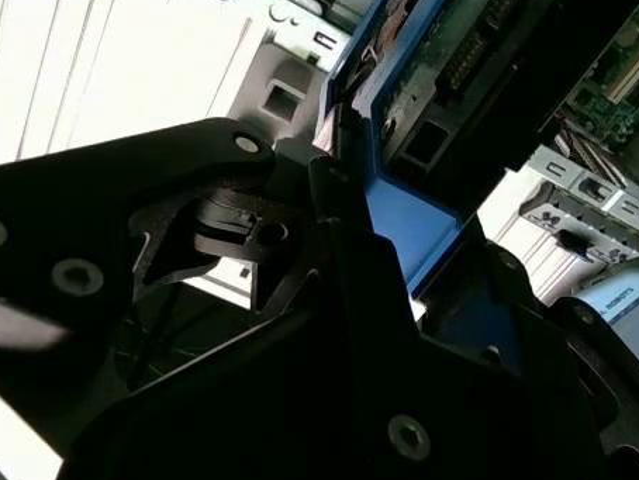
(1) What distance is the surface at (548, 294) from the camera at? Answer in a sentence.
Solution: The distance between the lens and the surface at (548, 294) is 57.5 centimeters.
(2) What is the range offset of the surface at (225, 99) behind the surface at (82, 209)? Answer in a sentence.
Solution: The front-to-back separation from the surface at (82, 209) back to the surface at (225, 99) is 40.5 centimeters.
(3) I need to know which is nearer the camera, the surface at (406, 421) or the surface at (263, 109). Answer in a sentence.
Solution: The nearer to the camera, of the surface at (406, 421) and the surface at (263, 109), is the surface at (406, 421).
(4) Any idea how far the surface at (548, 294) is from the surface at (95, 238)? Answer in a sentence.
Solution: A straight line from the surface at (548, 294) to the surface at (95, 238) would be 57.1 centimeters long.
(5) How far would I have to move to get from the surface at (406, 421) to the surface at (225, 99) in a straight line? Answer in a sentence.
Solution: A straight line from the surface at (406, 421) to the surface at (225, 99) would be 44.8 centimeters long.
